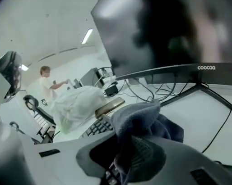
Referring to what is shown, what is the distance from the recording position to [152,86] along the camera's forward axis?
0.309 metres

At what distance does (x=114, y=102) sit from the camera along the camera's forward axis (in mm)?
336

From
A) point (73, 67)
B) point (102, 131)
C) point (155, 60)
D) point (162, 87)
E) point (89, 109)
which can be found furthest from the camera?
point (73, 67)

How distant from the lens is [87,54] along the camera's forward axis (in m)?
3.871

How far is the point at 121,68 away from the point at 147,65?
104 mm

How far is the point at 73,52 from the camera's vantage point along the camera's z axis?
341.9 cm

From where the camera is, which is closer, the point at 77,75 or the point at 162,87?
the point at 162,87

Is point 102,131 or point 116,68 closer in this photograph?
point 102,131

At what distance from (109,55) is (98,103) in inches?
9.24

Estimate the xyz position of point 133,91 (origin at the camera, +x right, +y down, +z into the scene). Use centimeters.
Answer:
(9.7, -0.8, 37.1)

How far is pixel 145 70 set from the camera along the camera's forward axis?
0.184 m

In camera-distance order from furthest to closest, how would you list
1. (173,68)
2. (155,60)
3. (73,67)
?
(73,67) → (155,60) → (173,68)

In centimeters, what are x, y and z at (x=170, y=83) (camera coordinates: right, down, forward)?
(24.0, -4.4, 24.8)

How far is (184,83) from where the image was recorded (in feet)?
0.632

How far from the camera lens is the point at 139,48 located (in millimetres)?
161

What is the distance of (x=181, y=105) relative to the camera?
142 millimetres

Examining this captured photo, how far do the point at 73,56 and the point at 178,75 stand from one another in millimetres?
4667

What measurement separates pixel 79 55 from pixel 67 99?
4450 millimetres

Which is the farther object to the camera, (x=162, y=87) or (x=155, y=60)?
(x=162, y=87)

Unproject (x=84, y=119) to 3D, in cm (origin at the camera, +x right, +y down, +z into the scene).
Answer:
(-15.1, 12.6, 30.5)

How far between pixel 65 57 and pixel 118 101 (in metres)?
4.504

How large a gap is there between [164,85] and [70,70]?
426.6cm

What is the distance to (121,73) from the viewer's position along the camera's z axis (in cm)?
26.7
